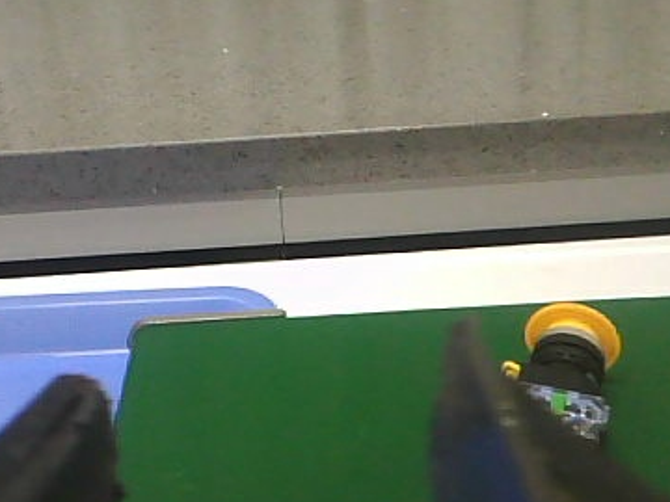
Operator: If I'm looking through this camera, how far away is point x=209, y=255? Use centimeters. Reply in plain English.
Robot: 64.5 cm.
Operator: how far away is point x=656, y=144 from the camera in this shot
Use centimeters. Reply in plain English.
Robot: The camera is 62.0 cm from point x=656, y=144.
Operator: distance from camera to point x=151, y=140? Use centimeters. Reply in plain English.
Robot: I'd say 59.9 cm.
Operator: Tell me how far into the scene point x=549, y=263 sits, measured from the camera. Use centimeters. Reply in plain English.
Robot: Somewhere near 62.9 cm.
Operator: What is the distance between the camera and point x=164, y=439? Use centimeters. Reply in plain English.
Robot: Approximately 39.0 cm.
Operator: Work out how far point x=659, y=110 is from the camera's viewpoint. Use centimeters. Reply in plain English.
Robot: Its depth is about 60.9 cm.
